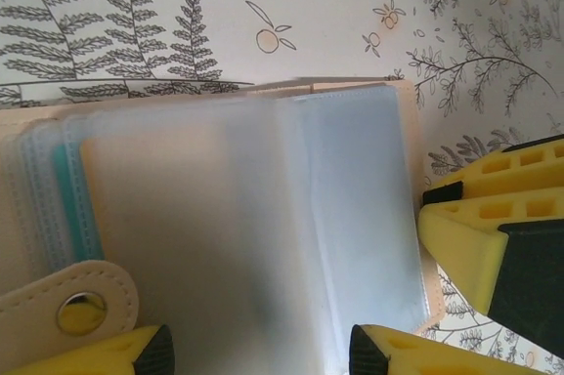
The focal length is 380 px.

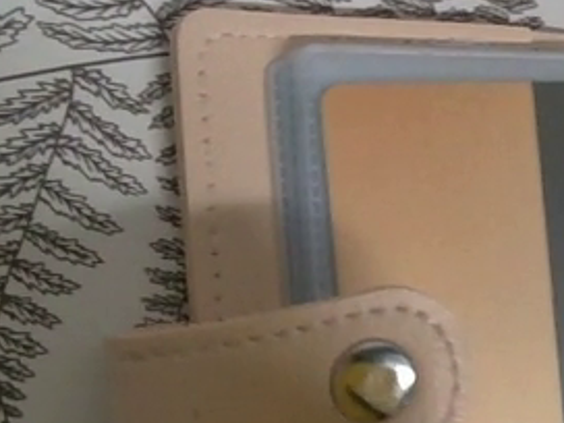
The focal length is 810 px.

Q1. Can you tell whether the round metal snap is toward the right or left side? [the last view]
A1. Right.

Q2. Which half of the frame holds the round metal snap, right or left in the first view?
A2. Left.

